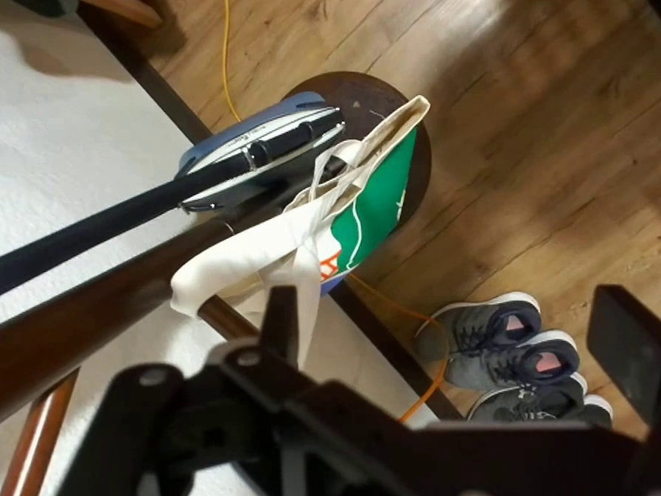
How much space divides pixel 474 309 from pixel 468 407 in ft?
0.933

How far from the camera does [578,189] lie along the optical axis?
3.911 ft

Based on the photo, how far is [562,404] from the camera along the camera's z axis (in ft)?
3.962

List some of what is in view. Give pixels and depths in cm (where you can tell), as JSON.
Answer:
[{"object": "tote bag", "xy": [379, 203]}, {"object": "hook", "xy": [226, 318], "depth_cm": 36.3}]

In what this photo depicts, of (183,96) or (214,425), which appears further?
(183,96)

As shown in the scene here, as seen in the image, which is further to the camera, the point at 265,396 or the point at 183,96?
the point at 183,96

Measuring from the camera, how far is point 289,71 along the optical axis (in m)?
1.261

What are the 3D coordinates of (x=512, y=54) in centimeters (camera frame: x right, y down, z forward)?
(39.0, -41.3, 115.2)

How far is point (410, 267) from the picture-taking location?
1315 mm

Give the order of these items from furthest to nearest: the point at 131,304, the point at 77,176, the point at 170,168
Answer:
1. the point at 170,168
2. the point at 77,176
3. the point at 131,304

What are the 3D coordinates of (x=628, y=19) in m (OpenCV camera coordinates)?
(0.607, -0.465, 1.090)

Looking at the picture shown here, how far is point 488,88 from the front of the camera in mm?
1179

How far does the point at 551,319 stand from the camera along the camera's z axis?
1268 millimetres

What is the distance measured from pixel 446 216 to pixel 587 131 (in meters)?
0.352

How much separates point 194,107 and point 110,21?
269 millimetres

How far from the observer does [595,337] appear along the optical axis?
15.5 centimetres

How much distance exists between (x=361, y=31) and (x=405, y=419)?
2.788ft

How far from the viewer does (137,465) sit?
3.36 inches
